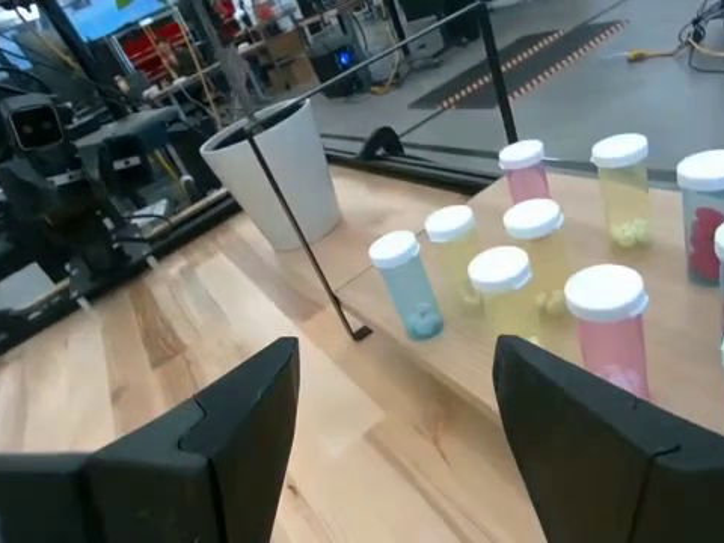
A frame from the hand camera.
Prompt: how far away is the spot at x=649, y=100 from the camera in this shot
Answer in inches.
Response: 93.2 in.

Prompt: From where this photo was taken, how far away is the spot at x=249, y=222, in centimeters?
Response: 71.0 cm.

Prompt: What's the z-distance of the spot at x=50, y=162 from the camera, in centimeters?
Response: 52.0 cm.

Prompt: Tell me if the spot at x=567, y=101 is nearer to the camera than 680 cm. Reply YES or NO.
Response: YES.

